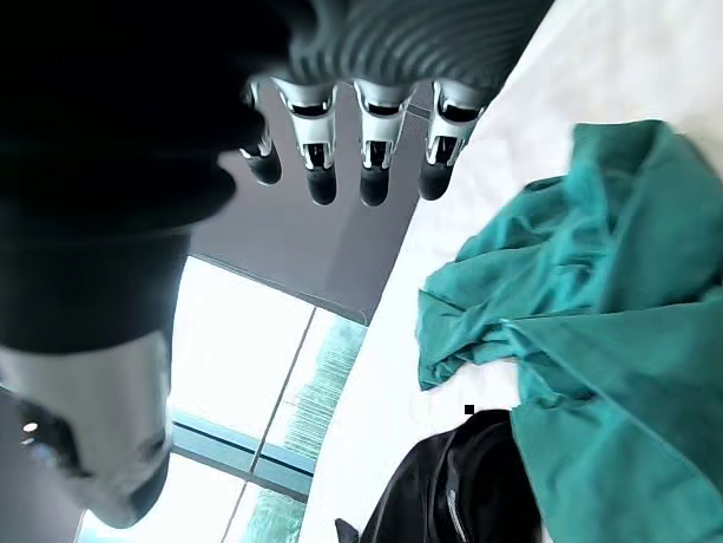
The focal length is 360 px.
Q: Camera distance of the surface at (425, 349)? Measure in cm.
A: It's about 42.2 cm away.
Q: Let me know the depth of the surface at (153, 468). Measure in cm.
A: 6.7 cm or so.
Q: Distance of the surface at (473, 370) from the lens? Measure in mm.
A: Roughly 341 mm from the viewpoint.
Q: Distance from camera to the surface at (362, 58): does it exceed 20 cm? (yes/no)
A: No
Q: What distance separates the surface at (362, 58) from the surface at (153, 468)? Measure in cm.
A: Straight line: 8.9 cm.
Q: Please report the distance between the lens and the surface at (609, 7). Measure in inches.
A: I'd say 14.1 in.
